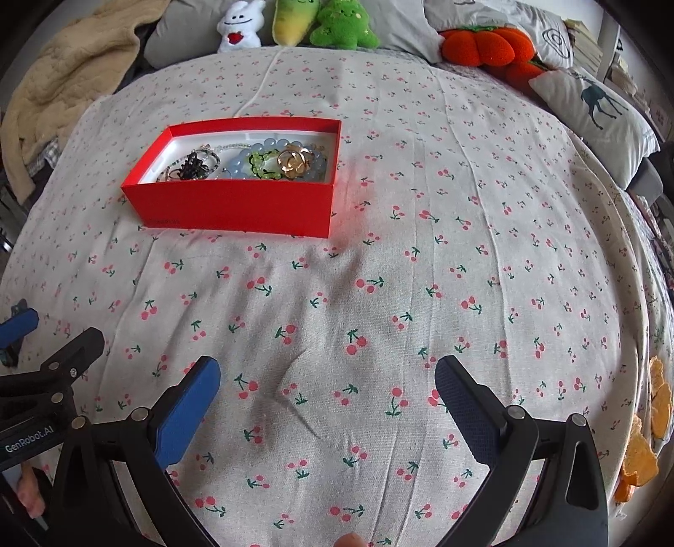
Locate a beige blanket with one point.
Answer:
[63,75]

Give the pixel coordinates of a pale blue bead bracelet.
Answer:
(239, 162)

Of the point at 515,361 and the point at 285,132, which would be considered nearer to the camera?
the point at 515,361

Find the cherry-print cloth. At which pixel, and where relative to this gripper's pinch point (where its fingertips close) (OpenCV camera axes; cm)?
(379,294), offset (3.3, -3.0, 4.6)

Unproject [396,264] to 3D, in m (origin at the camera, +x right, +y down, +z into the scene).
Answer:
(0.049, -0.014, 0.187)

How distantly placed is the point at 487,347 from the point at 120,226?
0.35 metres

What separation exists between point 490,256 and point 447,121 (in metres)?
0.25

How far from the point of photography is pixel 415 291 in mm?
177

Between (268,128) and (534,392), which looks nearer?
(534,392)

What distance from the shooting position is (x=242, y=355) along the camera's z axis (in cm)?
15.5

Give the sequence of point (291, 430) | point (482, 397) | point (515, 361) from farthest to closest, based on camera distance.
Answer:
point (515, 361)
point (291, 430)
point (482, 397)

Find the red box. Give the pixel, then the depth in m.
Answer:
(230, 206), 0.177 m

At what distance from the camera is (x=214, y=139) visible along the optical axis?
0.674ft

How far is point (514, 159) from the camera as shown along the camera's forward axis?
0.894 feet

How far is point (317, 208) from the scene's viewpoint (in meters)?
0.17

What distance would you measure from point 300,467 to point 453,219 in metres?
0.23

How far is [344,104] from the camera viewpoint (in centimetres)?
29.5

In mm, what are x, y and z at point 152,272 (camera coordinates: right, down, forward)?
(-148, -10, 179)

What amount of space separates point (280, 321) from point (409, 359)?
0.09 meters

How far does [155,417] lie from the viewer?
6.0 centimetres

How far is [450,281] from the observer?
182 mm
